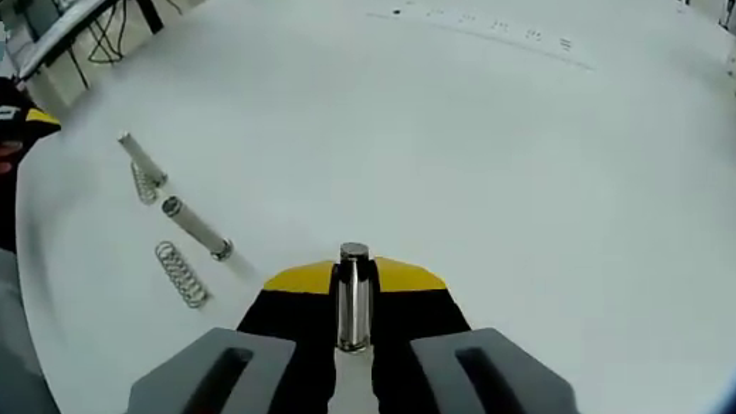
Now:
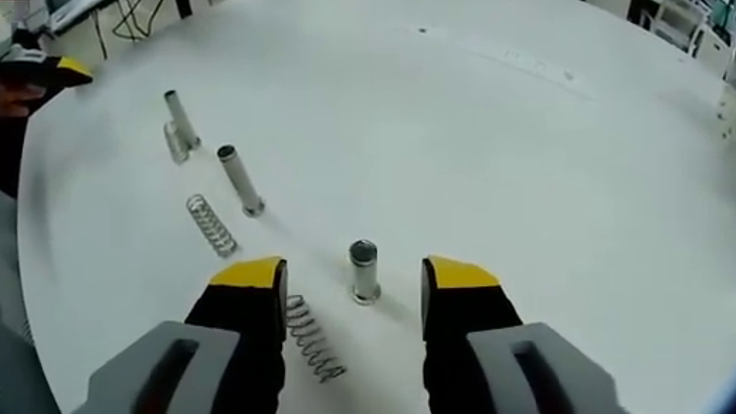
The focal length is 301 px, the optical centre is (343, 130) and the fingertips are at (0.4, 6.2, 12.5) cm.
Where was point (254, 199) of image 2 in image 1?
[219, 243]
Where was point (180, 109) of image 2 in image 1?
[140, 151]
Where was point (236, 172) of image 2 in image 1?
[190, 223]
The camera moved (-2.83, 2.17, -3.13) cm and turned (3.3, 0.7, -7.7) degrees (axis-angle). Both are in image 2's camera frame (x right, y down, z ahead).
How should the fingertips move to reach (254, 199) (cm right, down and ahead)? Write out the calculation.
In image 1: (219, 243)
Lens distortion: too large to triangulate
Depth by eye ≈ 18.8 cm
Right of the camera ≈ -5.9 cm
Down from the camera ≈ 4.5 cm
From the fingertips = (right, down, depth) - fingertips = (-5.9, 4.5, 18.8) - (0.4, 6.2, 12.5) = (-6.3, -1.7, 6.3) cm
If I closed now, would that point be between the fingertips? no
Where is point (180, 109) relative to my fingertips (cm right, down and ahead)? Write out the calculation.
In image 1: (140, 151)
Lens distortion: too large to triangulate
Depth by eye ≈ 22.6 cm
Right of the camera ≈ -13.7 cm
Down from the camera ≈ -1.8 cm
From the fingertips = (right, down, depth) - fingertips = (-13.7, -1.8, 22.6) - (0.4, 6.2, 12.5) = (-14.1, -8.0, 10.1) cm
If I closed now, would that point be between the fingertips? no
